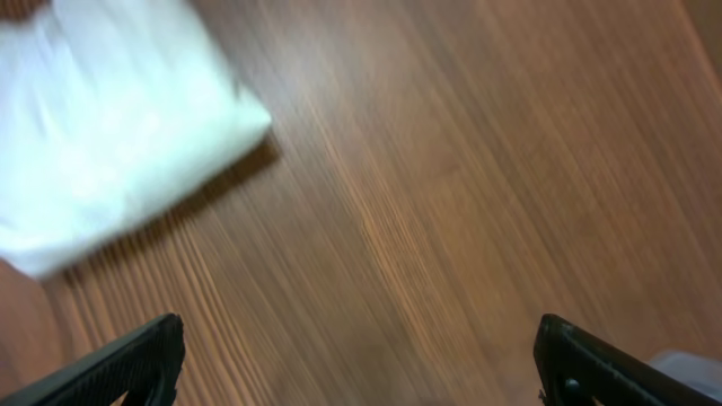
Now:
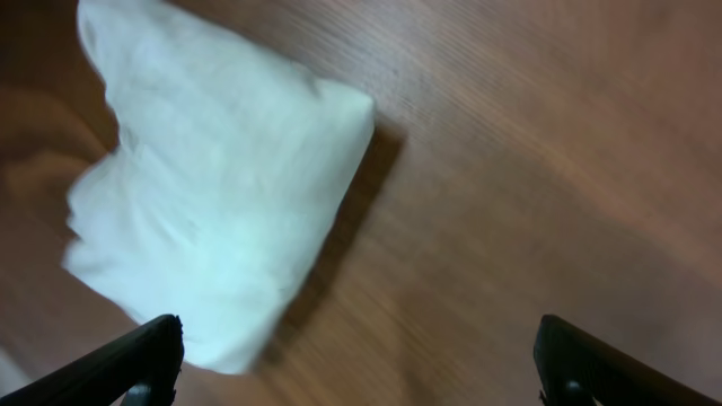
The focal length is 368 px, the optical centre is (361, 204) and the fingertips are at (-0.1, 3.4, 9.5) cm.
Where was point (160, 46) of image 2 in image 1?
out of view
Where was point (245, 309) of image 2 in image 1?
[80, 217]
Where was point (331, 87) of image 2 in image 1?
[248, 95]
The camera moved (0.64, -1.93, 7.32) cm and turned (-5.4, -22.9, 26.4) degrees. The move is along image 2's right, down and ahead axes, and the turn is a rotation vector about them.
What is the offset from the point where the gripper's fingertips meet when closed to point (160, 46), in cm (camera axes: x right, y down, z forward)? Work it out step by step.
In image 1: out of view, so can't triangulate
Depth by eye ≈ 17.1 cm
Right of the camera ≈ -9.5 cm
Down from the camera ≈ -7.5 cm
From the fingertips = (right, down, depth) − fingertips = (-9.5, -7.5, 17.1) − (-0.1, 3.4, 9.5) = (-9.4, -10.9, 7.6) cm
Would the fingertips close on that exact spot? no
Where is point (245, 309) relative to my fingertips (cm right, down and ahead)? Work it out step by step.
In image 1: (80, 217)
Lens distortion: small
With the camera's turn undone = (80, 217) rotated by (5.4, 22.9, -26.4) degrees = (284, 255)
Disparity in y = 255 − 309 = -54 px
Pixels from centre = 255 − 204 = 51 px
Depth = (focal length × move down − pixels from centre × move ahead) / disparity = (368 × (-1.93) − 51 × 7.32) / (-54) = (-710.24 − 373.32) / (-54) = -1083.56 / (-54) = 20.1 cm
Right of the camera = (x − centre x) × depth / focal length = (245 − 361) × 20.1 / 368 = -6.3 cm
Down from the camera = (y − centre y) × depth / focal length = (309 − 204) × 20.1 / 368 = 5.7 cm
From the fingertips = (right, down, depth) − fingertips = (-6.3, 5.7, 20.1) − (-0.1, 3.4, 9.5) = (-6.2, 2.3, 10.6) cm
Would the fingertips close on that exact spot? no
